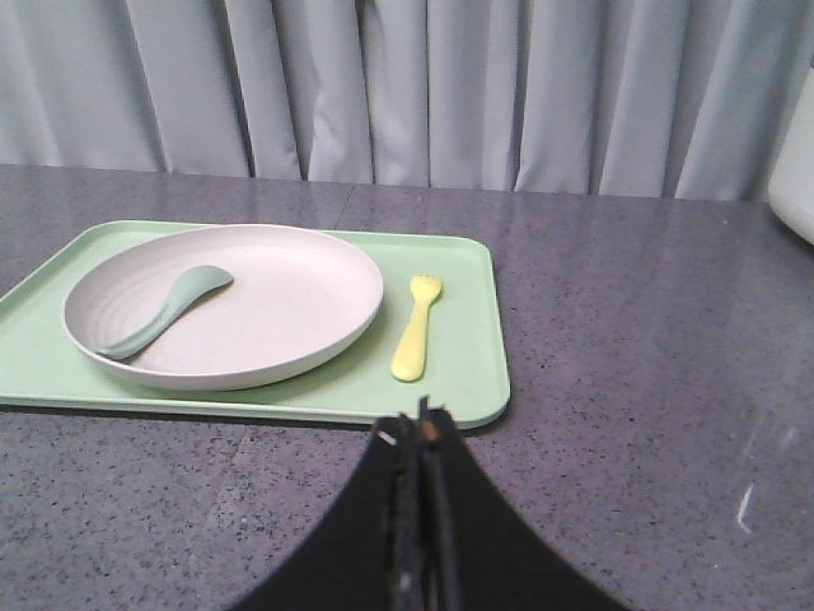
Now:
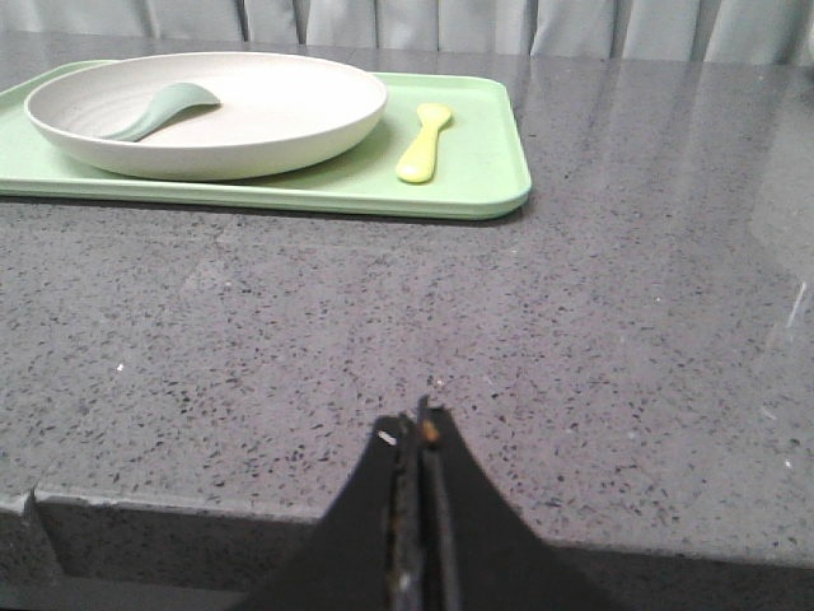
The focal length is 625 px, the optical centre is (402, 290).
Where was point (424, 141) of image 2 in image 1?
[416, 325]
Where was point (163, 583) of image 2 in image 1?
out of view
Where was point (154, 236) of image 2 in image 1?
[178, 457]
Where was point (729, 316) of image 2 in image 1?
[677, 553]
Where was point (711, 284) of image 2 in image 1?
[664, 511]
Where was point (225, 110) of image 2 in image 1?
[239, 286]
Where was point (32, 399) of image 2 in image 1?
out of view
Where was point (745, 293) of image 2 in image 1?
[693, 522]
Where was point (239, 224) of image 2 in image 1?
[252, 439]
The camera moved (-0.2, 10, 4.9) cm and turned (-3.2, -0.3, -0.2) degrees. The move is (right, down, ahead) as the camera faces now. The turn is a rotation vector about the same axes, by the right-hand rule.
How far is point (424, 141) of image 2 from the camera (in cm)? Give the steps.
In image 1: (416, 325)
Lens distortion: small
Without the rotation = (416, 325) rotated by (3.2, 0.3, 0.2) degrees = (419, 290)
Disparity in y = 290 - 141 = 149 px
Pixels from centre = 290 - 290 = 0 px
Depth = (focal length * move down - pixels from centre * move ahead) / disparity = (625 * 10 - 0 * 4.9) / 149 = (6250 - 0) / 149 = 6250 / 149 = 41.9 cm
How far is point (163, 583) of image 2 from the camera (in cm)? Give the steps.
In image 1: out of view, so can't triangulate
Depth by eye: about 19.0 cm
